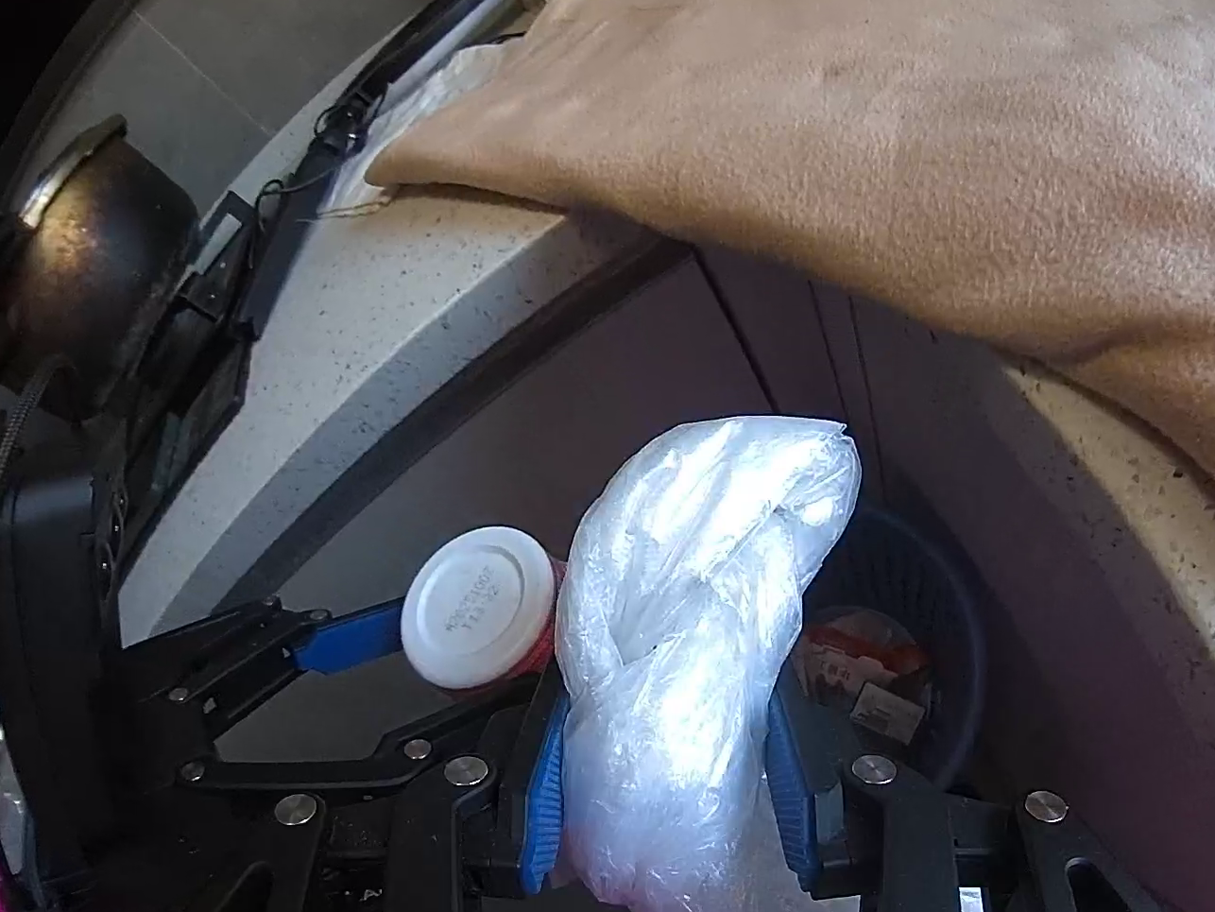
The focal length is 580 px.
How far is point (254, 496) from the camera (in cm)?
22.9
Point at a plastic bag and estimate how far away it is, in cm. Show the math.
Position in the image: (693, 561)
Endpoints: (557, 631), (772, 687)
Size in pixels = √((772 - 557)² + (687 - 631)²) = 222 px
True size ≈ 3.9 cm
Distance = focal length · true size / size in pixels = 580 · 3.9 / 222 = 10.2 cm
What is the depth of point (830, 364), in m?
0.384
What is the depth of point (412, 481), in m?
0.298
